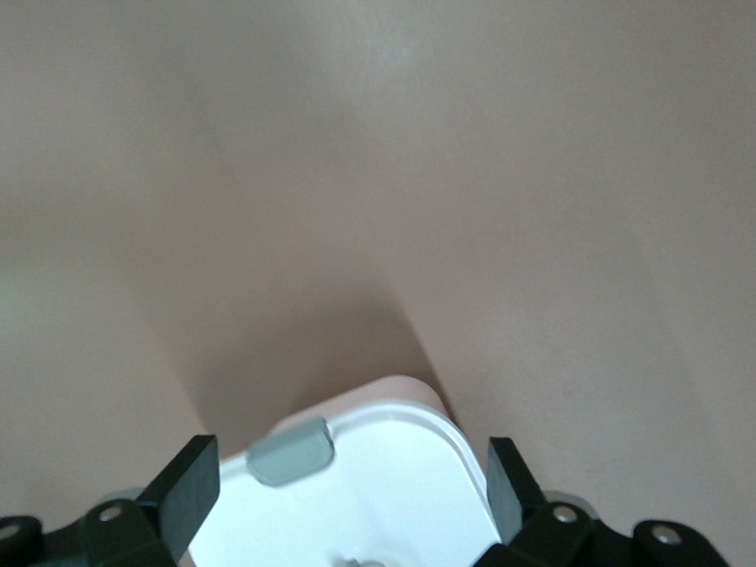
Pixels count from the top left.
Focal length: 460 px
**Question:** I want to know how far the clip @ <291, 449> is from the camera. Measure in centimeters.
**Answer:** Around 32.3 cm

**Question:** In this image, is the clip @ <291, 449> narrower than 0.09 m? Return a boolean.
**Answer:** True

